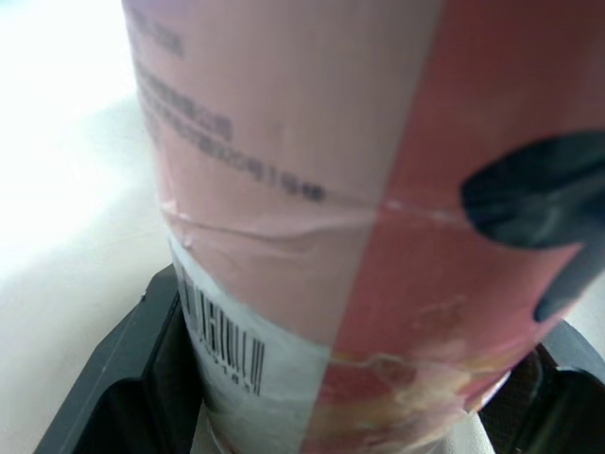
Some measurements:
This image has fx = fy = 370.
Which one's nearer, point 220,375 or point 436,121? -> point 436,121
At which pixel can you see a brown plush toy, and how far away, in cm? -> not in frame
Distance of point 566,344 from the lens? -> around 6.2cm
